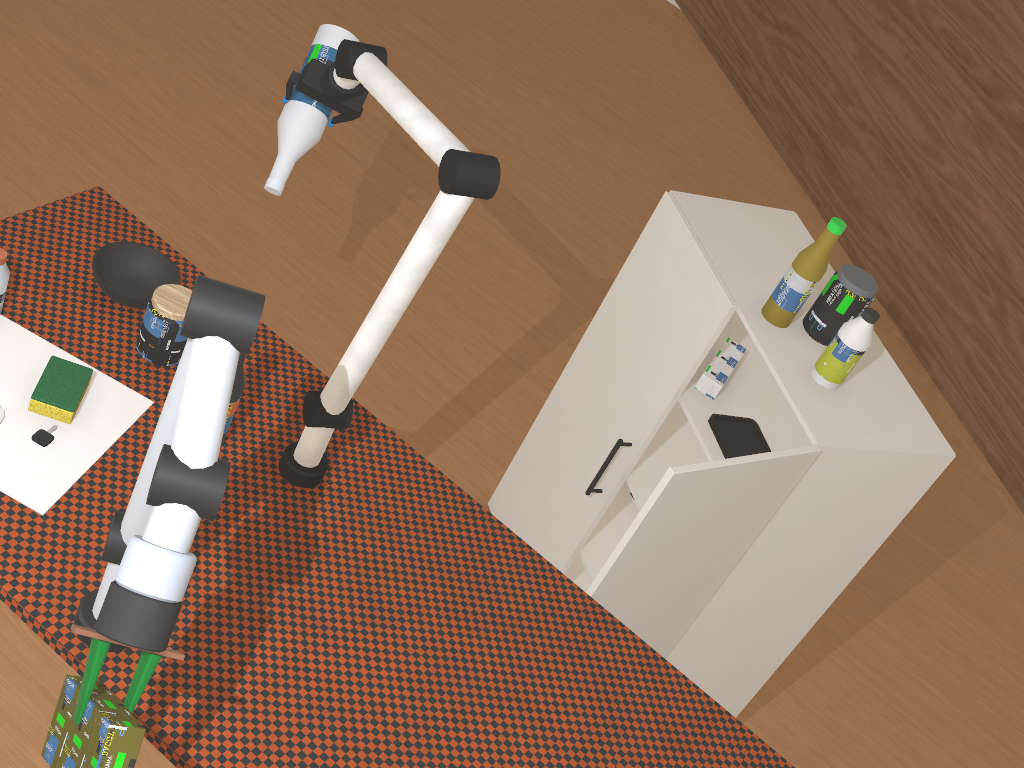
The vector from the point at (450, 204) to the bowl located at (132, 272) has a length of 85cm.
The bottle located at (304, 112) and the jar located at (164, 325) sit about 42cm from each other.
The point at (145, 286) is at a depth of 248cm.
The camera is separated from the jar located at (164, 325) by 229cm.
